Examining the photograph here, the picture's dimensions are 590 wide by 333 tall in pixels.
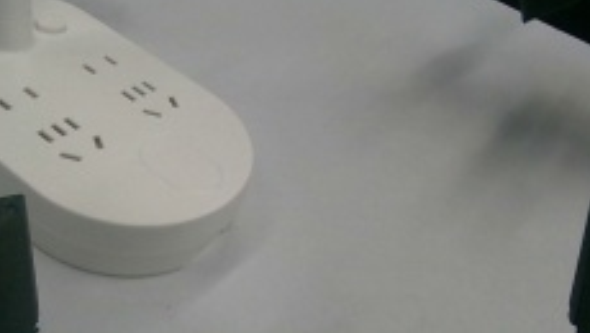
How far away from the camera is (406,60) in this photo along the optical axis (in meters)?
0.418

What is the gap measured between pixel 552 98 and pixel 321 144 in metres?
0.230

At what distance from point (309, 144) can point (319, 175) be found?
2.4 centimetres

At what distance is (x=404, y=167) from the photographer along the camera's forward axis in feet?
1.028

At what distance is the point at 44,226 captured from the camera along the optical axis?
0.621 feet

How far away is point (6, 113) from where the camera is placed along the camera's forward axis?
0.670ft

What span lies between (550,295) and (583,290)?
0.205 meters

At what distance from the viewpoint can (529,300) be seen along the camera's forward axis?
26.5 cm

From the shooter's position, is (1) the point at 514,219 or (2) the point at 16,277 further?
(1) the point at 514,219

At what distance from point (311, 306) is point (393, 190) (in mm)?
97

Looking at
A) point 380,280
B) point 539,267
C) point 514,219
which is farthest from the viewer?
point 514,219

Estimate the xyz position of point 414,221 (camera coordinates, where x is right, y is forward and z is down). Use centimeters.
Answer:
(5.9, 28.2, 2.8)

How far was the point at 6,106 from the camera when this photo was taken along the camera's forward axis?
20.7 centimetres

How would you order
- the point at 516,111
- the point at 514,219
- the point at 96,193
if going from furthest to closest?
the point at 516,111 > the point at 514,219 > the point at 96,193

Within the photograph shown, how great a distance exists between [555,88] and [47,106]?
390 mm

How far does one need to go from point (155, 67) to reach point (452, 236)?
0.167m

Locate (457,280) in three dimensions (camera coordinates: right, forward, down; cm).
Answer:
(7.4, 26.0, 5.2)

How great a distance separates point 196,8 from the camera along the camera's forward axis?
0.379 meters

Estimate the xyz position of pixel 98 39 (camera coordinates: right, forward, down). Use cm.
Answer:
(-9.4, 26.0, -6.1)

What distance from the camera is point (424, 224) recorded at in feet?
0.927

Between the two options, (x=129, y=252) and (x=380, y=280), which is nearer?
(x=129, y=252)

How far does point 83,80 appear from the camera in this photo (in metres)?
0.233

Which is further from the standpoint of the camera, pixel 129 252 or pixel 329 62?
pixel 329 62
